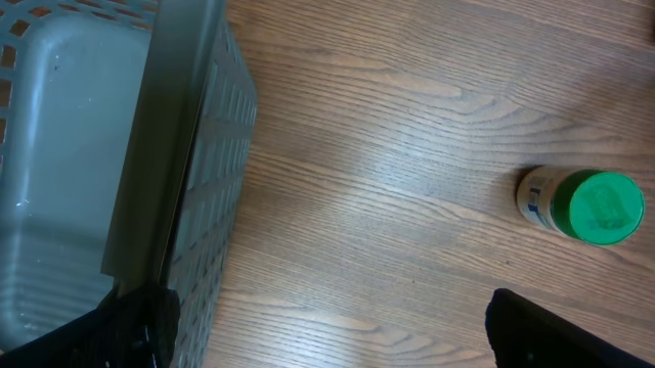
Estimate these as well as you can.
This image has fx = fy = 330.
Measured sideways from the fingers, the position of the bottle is 223 mm to the right.
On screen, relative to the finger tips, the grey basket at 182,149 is higher.
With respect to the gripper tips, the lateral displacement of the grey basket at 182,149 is 46 mm to the left.
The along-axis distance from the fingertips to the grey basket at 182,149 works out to 30 mm.
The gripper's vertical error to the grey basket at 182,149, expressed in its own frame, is 35 mm up.
